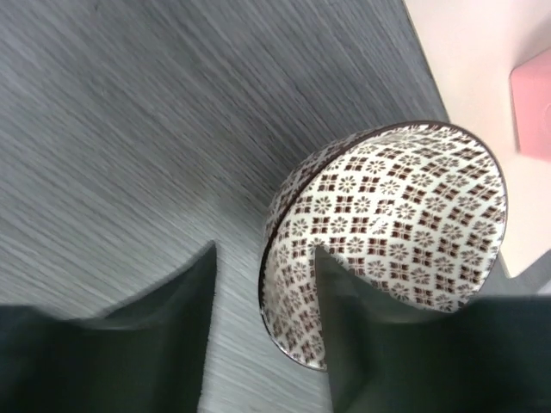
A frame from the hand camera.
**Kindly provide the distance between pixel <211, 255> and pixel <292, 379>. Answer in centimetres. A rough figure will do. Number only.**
15

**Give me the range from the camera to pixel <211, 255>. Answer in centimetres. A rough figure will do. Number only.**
13

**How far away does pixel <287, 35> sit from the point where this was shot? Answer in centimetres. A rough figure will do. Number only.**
15

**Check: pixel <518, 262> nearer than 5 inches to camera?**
No.

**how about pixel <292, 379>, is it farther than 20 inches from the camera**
No.

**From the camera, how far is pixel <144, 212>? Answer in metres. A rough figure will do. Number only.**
0.16

